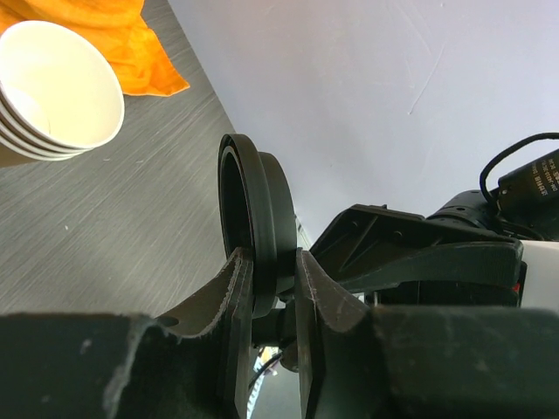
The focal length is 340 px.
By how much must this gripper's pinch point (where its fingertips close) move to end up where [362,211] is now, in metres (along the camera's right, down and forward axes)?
(0.055, -0.018, 0.066)

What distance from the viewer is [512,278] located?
16.7cm

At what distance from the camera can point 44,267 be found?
32.6cm

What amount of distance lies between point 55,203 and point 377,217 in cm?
31.8

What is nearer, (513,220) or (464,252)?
(464,252)

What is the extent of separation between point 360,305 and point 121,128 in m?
0.43

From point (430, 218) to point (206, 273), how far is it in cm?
36.9

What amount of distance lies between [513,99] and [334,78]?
0.912 ft

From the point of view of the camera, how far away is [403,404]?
1.14 inches

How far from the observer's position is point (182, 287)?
47.6 cm

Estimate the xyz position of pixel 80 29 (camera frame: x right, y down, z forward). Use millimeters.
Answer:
(-211, -193, 359)

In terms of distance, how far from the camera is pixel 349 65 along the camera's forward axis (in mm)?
568

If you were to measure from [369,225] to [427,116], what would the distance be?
45.1cm

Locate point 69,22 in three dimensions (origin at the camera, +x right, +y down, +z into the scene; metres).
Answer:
(-0.214, -0.192, 0.344)

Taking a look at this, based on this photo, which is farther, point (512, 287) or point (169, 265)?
point (169, 265)

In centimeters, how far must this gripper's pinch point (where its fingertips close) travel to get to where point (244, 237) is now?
4.0

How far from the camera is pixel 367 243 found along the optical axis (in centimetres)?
20.4

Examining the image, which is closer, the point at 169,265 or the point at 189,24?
the point at 169,265

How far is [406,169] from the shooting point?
2.142ft

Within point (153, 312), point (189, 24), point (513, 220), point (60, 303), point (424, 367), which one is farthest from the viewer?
point (189, 24)

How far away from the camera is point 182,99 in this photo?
1.776ft

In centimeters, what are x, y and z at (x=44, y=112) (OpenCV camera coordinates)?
(-16.5, -7.0, 23.8)

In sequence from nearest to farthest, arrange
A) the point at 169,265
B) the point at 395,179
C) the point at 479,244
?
the point at 479,244 < the point at 169,265 < the point at 395,179

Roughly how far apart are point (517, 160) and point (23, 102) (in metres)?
0.66

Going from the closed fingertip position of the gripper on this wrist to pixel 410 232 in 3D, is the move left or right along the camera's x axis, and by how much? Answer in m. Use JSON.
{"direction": "right", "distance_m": 0.078}

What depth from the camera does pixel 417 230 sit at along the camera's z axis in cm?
19.3

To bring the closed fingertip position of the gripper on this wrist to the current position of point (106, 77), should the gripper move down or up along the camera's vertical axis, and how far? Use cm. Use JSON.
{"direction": "up", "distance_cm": 12.4}
